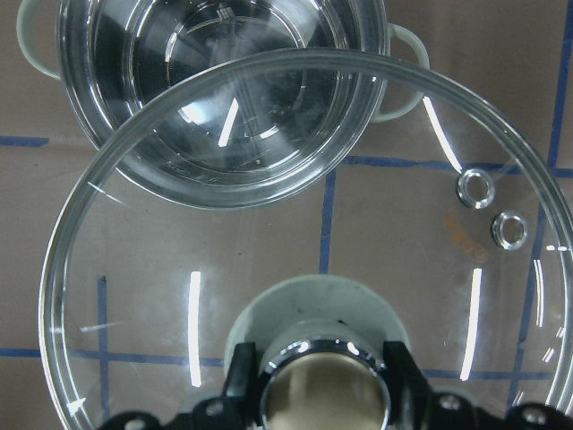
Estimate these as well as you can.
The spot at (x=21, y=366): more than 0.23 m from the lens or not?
yes
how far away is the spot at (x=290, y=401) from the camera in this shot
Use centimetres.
12.7
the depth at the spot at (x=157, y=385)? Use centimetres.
48.1
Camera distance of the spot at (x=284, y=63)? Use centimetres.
17.1
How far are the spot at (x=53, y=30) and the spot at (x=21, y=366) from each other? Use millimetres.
373
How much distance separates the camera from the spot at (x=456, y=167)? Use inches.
17.6
